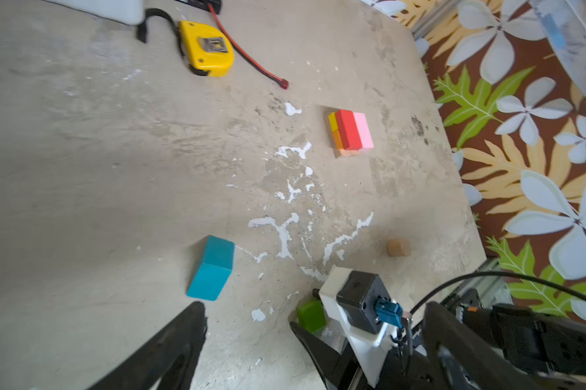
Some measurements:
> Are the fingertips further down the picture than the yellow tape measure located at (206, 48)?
yes
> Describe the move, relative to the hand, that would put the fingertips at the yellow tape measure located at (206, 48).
left 12.8 cm, up 11.1 cm and forward 25.4 cm
